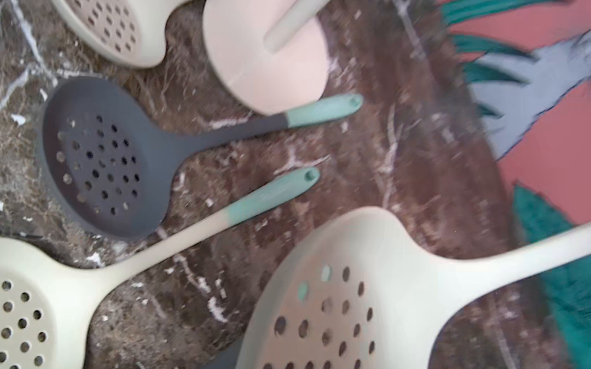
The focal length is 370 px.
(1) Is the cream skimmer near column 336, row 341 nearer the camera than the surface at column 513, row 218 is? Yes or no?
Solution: yes
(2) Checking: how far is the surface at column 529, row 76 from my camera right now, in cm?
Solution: 55
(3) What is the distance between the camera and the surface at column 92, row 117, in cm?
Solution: 22
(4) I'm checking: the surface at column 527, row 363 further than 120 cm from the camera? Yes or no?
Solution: no
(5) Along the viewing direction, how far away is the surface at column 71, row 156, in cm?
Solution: 20
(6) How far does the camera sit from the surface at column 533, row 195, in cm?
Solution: 59
